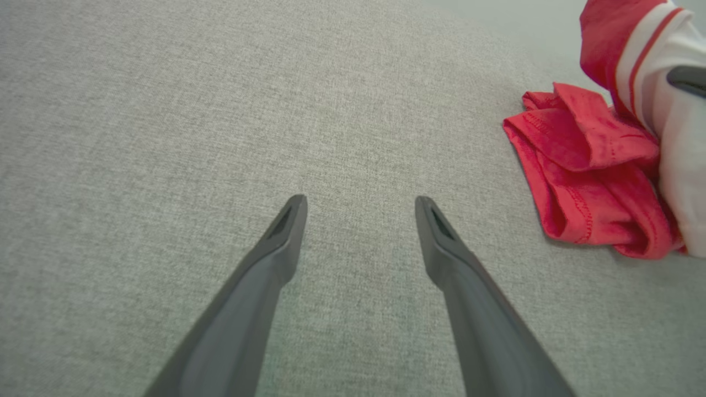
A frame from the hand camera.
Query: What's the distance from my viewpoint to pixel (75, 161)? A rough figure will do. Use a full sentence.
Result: Pixel (75, 161) appears at a camera distance of 4 inches.
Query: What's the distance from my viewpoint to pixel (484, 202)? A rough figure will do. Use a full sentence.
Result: Pixel (484, 202) appears at a camera distance of 6 inches.
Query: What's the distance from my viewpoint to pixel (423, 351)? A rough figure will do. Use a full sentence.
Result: Pixel (423, 351) appears at a camera distance of 4 inches.
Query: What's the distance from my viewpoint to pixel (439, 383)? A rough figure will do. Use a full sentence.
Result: Pixel (439, 383) appears at a camera distance of 4 inches.
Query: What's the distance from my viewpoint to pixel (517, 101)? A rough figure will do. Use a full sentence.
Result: Pixel (517, 101) appears at a camera distance of 9 inches.
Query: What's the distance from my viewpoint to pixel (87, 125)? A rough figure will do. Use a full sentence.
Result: Pixel (87, 125) appears at a camera distance of 5 inches.
